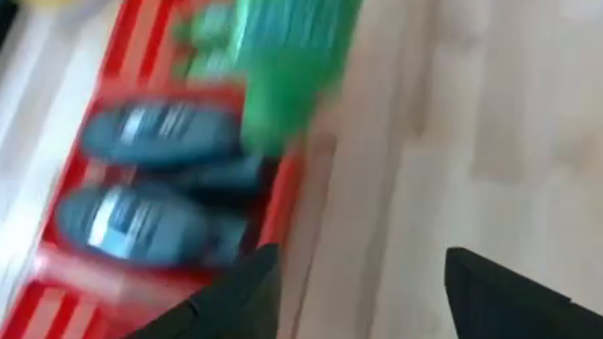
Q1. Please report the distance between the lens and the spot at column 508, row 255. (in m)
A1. 0.245 meters

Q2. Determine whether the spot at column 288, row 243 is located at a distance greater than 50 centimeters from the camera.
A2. no

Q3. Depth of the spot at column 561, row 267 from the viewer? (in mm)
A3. 235 millimeters

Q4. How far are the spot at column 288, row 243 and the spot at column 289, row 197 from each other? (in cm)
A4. 4.0 centimeters

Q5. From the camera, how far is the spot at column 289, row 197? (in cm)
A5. 25.9 centimeters

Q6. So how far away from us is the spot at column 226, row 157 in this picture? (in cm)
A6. 24.8 centimeters

